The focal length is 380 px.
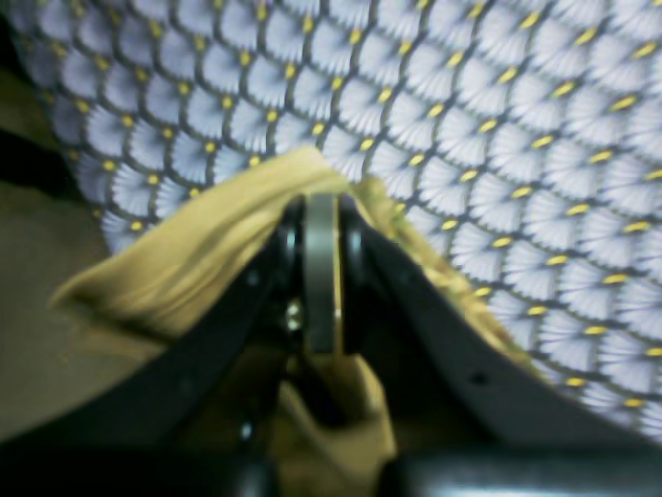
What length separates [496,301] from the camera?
190 millimetres

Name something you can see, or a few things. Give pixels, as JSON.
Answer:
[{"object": "T-shirt", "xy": [202, 263]}]

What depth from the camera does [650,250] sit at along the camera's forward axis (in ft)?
0.59

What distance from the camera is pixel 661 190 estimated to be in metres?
0.18

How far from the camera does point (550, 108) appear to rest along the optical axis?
18.7cm

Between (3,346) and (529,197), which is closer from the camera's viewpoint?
(529,197)

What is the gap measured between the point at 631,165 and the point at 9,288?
1392mm

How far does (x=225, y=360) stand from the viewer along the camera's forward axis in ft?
0.20

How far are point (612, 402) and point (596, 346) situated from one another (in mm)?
28

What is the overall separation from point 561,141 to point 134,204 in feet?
0.77

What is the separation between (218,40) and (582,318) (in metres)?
0.24

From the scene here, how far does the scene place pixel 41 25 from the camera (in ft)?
0.77

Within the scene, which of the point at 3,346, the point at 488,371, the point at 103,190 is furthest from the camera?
the point at 3,346

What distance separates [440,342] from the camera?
0.07 m

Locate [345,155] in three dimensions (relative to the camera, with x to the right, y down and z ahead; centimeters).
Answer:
(0.8, -4.9, 20.1)

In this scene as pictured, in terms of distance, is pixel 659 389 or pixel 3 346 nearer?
pixel 659 389

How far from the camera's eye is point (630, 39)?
18.3cm

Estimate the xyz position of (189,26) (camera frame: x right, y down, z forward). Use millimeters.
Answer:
(-82, -129, 219)
